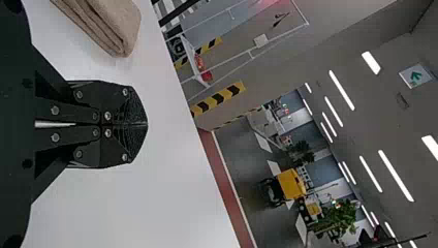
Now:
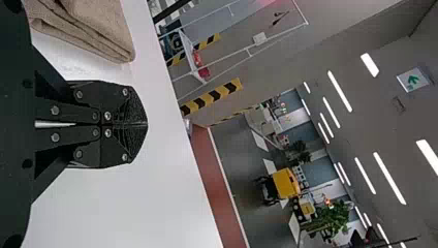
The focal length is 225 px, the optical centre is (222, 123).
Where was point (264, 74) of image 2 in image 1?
[267, 76]
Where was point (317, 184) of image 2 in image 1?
[322, 184]
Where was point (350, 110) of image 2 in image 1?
[353, 108]
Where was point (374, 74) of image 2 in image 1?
[376, 72]
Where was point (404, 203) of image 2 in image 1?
[411, 200]
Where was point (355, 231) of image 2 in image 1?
[363, 231]
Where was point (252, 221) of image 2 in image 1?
[259, 223]
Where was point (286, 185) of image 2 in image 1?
[292, 186]
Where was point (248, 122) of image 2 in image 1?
[251, 124]
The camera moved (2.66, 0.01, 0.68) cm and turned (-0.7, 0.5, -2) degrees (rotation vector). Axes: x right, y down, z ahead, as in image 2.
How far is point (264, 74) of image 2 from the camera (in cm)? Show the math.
In image 1: (267, 76)
Lens distortion: small
With the camera's turn undone = (267, 76) rotated by (0.7, -0.5, 2) degrees = (267, 75)
Shift in x = 267 − 264 = 3 px, too small to triangulate
Depth ≈ 231.8 cm
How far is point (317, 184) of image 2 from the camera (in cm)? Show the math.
In image 1: (322, 184)
Lens distortion: small
With the camera's turn undone = (322, 184) rotated by (0.7, -0.5, 2) degrees = (317, 184)
Shift in x = 317 − 317 = 0 px, too small to triangulate
Depth ≈ 1362.2 cm
